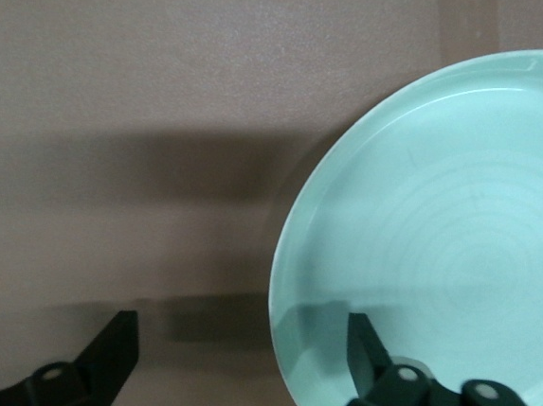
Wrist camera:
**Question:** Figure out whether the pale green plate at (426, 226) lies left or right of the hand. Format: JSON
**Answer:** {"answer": "right"}

